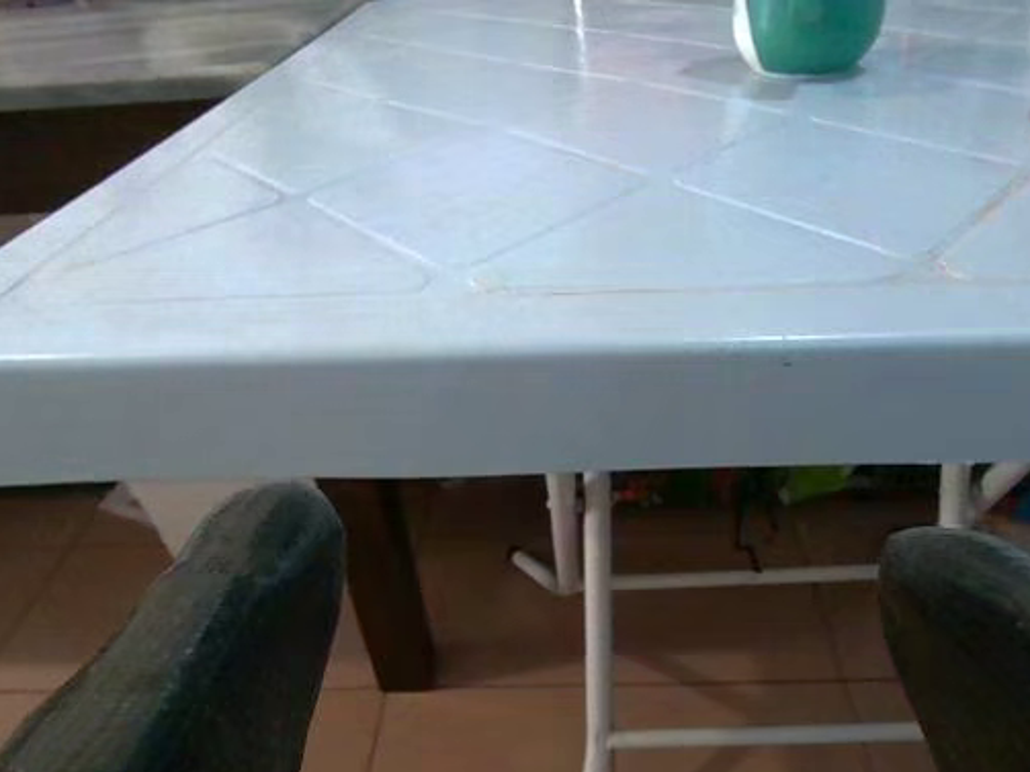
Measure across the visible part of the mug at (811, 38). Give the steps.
Real size ≈ 7.3 cm
Opposite edges: (734, 38), (877, 38)
Size in the image = 877 - 734 = 143 px
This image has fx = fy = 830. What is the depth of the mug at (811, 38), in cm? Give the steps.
Distance from the camera = focal length * real size / size in the image = 830 * 7.3 / 143 = 42.4 cm
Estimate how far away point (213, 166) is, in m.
0.359
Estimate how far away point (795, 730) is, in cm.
87.4
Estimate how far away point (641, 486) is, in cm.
119.8
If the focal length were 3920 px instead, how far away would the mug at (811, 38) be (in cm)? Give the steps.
Distance from the camera = focal length * real size / size in the image = 3920 * 7.3 / 143 = 200.1 cm
